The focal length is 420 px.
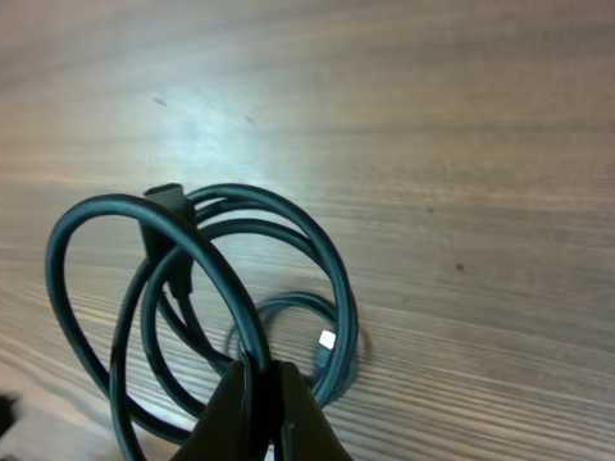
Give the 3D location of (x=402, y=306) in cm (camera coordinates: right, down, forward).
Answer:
(7.0, 5.7, 32.0)

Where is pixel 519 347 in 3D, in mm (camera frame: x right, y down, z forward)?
(141, 79, 293)

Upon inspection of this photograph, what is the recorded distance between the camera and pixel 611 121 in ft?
0.909

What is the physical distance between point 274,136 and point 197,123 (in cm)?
8.4

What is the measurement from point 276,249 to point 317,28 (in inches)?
7.40

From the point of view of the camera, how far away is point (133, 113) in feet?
1.371

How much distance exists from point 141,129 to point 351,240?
0.247 meters

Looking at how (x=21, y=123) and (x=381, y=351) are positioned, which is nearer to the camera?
(x=381, y=351)

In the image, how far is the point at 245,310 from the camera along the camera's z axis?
10.1 cm

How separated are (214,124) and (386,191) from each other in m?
0.171

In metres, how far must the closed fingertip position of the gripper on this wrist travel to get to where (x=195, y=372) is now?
0.323

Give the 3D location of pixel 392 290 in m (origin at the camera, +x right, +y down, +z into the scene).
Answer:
(0.063, 0.045, 0.323)

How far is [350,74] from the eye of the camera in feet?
1.105

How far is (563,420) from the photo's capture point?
11.17 inches

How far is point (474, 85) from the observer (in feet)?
1.000

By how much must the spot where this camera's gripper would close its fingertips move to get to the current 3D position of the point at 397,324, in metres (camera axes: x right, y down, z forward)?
(0.077, 0.036, 0.227)

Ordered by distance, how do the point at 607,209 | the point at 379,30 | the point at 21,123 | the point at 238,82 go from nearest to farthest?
the point at 607,209 → the point at 379,30 → the point at 238,82 → the point at 21,123

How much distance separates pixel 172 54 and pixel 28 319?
359 mm

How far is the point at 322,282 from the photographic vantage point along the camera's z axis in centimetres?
34.2

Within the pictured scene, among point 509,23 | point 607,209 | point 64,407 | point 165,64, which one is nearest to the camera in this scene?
point 607,209

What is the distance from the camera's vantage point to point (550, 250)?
0.944 ft

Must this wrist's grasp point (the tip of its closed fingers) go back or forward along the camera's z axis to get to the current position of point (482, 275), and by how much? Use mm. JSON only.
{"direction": "forward", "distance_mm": 207}

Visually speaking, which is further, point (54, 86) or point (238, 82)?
point (54, 86)

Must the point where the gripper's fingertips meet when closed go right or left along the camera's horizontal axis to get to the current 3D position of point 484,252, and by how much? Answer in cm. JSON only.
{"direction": "right", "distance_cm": 13.2}

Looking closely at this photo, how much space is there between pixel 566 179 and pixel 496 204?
0.043 metres

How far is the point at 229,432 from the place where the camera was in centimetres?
6.2

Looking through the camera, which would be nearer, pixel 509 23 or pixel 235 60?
pixel 509 23
